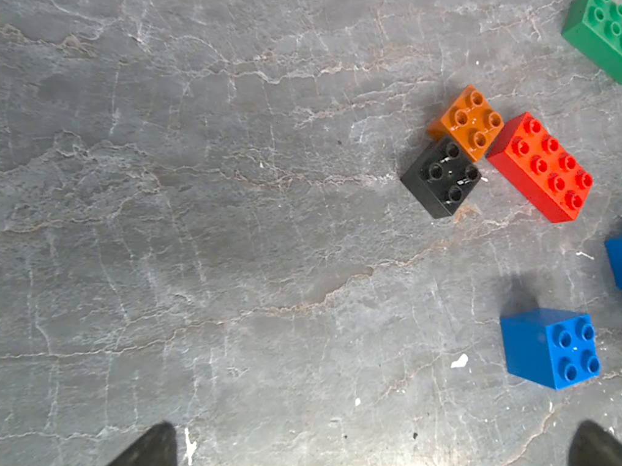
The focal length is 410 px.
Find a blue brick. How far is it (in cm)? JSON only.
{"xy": [551, 355], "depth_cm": 21.7}
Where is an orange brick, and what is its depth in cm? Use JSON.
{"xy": [469, 121], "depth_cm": 23.8}
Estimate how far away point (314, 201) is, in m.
0.220
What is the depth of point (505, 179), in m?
0.265
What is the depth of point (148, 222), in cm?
19.2
